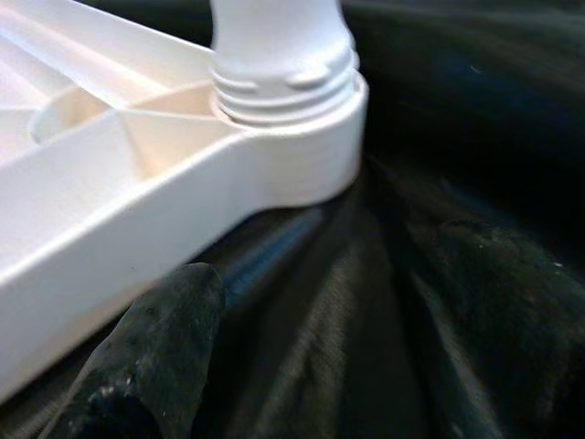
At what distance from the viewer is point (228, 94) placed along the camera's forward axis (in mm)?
110

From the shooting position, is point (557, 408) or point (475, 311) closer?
point (557, 408)

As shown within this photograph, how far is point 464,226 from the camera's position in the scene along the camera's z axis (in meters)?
0.090

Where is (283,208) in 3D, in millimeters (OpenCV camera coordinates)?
(-3, -2, 127)

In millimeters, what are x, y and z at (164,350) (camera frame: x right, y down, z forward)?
(-23, 24, 65)

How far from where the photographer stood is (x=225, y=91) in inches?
4.35

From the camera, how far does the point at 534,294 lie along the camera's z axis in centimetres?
6.3

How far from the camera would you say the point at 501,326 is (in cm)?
7.1

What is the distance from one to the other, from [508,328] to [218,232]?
0.085m

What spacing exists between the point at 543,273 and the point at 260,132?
0.252 feet

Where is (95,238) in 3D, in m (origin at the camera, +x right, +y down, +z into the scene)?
(-0.041, 0.005, 0.076)

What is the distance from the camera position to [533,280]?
65 mm

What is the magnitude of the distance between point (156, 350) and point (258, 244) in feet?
0.184

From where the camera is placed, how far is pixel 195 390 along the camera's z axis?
0.246ft

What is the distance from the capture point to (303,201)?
130 millimetres

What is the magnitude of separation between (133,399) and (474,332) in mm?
67

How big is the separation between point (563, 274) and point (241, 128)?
0.088 m

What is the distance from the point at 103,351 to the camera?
6.2cm
